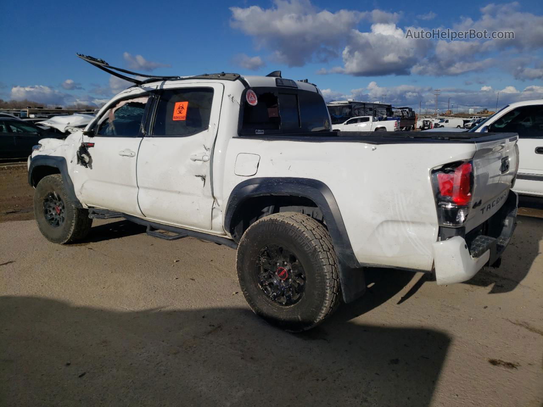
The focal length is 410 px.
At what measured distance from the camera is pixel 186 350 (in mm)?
2893

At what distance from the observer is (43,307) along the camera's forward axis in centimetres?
355

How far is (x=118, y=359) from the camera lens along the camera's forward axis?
2785mm

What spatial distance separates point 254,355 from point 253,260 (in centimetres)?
70

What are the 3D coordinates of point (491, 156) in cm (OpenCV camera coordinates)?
(151, -32, 283)

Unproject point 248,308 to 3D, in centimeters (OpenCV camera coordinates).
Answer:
(-20, 90, 354)

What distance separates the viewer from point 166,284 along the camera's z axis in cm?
404

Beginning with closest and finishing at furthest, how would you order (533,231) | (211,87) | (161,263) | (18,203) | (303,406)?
(303,406)
(211,87)
(161,263)
(533,231)
(18,203)

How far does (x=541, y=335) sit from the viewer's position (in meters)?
3.06

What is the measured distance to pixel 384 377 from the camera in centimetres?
259

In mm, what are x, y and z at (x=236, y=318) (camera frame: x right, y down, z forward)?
(-281, 935, 3352)

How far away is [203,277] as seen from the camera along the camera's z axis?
4.19 metres

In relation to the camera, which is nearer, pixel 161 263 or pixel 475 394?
pixel 475 394

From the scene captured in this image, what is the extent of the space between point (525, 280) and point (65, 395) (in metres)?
4.05

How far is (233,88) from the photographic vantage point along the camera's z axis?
11.7 feet

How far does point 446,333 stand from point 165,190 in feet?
8.69

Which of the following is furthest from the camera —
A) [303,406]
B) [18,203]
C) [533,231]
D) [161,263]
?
[18,203]

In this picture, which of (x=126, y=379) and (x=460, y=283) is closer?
(x=126, y=379)

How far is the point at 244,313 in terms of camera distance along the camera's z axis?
3447 mm

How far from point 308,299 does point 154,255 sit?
252cm

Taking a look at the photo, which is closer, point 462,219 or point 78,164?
point 462,219

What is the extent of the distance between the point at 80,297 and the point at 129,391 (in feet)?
5.19

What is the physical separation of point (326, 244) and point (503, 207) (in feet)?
5.70
